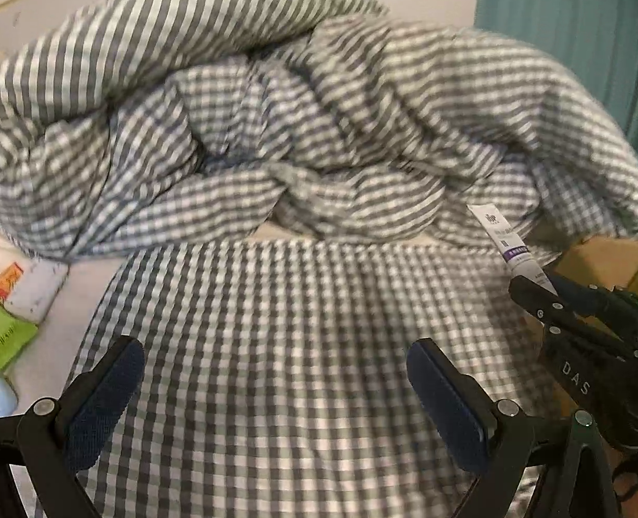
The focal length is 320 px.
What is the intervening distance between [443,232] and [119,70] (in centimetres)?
48.7

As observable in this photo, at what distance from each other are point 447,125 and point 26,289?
23.15 inches

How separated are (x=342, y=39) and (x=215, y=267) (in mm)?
343

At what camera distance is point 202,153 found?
419 mm

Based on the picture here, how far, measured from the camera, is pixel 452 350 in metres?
0.338

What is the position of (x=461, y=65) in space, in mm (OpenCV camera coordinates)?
(182, -229, 310)

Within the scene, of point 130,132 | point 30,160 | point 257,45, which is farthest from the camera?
point 257,45

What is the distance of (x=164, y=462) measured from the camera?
20.7cm

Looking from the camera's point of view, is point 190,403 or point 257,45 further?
point 257,45

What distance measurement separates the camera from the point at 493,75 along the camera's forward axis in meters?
0.306

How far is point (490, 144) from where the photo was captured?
0.393m

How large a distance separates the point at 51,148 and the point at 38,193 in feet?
0.158

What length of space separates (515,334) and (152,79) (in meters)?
0.543

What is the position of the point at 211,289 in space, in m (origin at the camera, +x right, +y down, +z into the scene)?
(-0.127, 0.038, 0.366)

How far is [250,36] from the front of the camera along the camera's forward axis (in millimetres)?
314

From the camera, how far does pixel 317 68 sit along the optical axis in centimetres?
34.7

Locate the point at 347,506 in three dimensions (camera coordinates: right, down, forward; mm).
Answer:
(31, 204, 206)

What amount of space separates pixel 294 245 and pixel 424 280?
0.595ft

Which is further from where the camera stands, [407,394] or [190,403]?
[407,394]

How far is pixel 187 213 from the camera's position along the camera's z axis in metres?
0.376

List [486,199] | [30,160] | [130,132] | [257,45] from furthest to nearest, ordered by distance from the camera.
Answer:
[486,199] → [257,45] → [130,132] → [30,160]

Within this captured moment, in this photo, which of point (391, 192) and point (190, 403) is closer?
point (190, 403)

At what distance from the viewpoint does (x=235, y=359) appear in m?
0.301
